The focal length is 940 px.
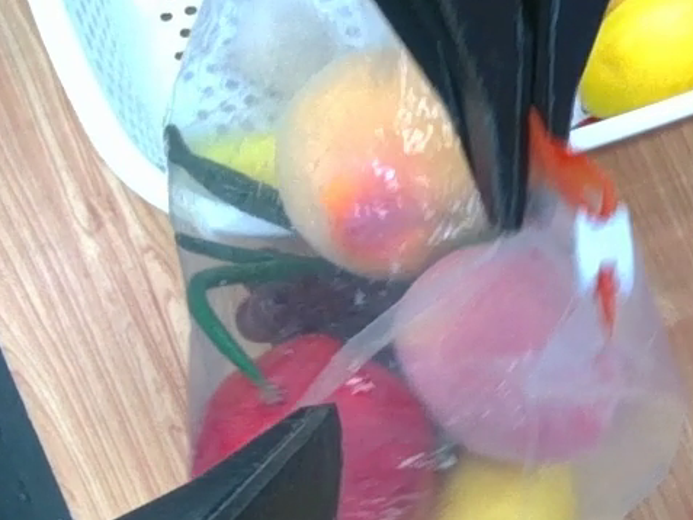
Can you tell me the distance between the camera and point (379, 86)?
236 mm

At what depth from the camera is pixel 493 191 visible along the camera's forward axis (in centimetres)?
19.8

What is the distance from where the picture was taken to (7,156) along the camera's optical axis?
46.9 cm

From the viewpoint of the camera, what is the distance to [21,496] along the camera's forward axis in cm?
44.2

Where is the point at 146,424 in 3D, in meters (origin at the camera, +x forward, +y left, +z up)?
(0.439, 0.087, -0.075)

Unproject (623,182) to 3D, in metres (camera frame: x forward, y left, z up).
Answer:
(0.478, -0.146, 0.041)

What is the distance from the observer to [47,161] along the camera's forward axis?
469 millimetres

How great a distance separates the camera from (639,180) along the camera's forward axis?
0.479 metres

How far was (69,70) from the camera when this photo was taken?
0.387 meters

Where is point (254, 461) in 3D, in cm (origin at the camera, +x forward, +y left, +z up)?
(12.6, 1.2, -2.7)

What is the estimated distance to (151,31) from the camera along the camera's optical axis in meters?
0.484

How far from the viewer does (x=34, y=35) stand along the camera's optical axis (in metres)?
0.485
